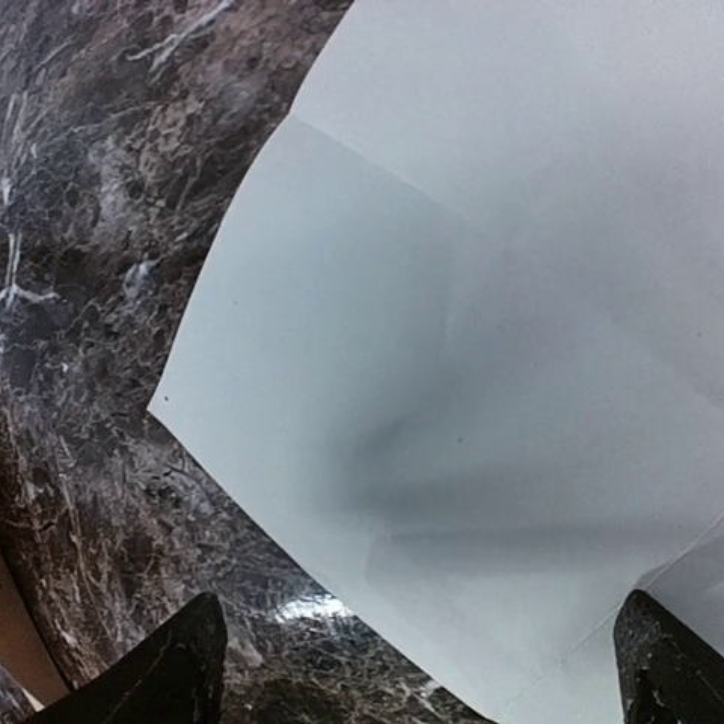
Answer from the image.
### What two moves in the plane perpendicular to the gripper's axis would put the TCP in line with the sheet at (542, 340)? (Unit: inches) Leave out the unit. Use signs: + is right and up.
0.9, 1.9

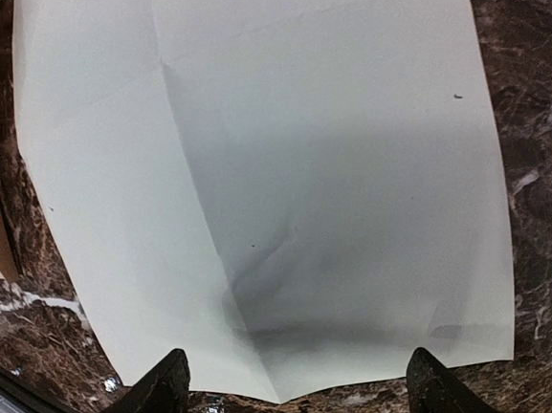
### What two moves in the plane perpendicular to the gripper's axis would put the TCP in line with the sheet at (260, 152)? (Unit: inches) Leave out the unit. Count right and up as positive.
-0.5, 2.3

